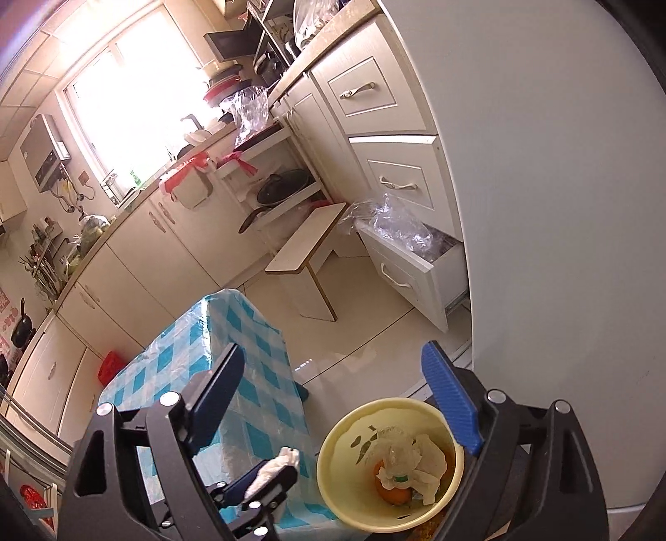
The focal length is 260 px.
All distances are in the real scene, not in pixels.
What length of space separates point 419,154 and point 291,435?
0.567 meters

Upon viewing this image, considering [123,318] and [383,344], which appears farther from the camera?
[123,318]

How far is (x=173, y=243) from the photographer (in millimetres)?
1154

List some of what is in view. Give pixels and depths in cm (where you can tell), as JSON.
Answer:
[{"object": "orange peel", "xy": [393, 493], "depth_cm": 40.1}, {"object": "bin", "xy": [333, 450], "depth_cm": 35.7}, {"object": "tissue", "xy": [287, 456], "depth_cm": 16.7}, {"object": "clear plastic bottle", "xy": [396, 462]}]

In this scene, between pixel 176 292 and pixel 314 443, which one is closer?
pixel 314 443

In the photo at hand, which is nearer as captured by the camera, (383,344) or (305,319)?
(383,344)

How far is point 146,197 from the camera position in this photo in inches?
39.01

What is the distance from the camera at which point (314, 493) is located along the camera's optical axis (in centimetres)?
32.5

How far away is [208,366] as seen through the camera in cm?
34.1

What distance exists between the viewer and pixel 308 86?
21.86 inches

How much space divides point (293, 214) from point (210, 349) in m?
0.840

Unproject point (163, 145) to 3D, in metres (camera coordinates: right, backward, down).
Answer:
(-1.161, -1.292, -0.917)

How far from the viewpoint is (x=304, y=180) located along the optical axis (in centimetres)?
109.3

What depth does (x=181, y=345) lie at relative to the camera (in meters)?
0.424

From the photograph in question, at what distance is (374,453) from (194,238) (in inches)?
48.91

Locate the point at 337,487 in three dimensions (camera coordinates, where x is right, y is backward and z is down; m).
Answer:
(0.008, -0.316, 0.341)

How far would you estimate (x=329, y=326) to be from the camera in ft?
2.964

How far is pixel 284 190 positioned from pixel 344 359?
0.758m
